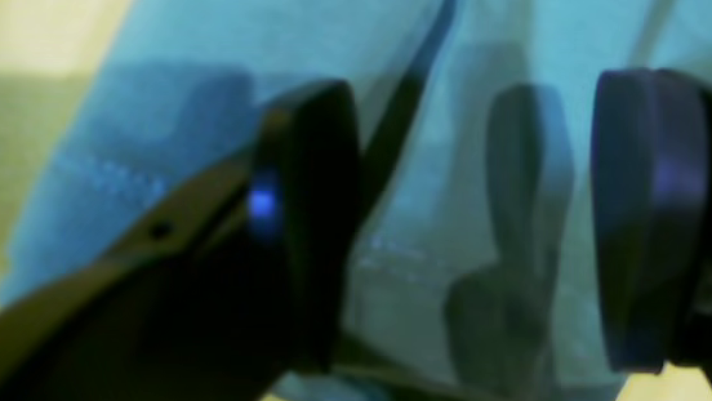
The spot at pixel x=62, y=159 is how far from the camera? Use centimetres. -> 13.1 cm.
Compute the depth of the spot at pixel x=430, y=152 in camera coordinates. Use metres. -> 0.143 m.
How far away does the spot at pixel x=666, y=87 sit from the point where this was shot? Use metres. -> 0.083 m.
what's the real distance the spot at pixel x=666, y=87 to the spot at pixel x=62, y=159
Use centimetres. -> 10.0 cm.
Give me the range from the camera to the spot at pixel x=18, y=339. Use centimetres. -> 6.9 cm.
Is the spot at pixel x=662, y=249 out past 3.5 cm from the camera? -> Yes.
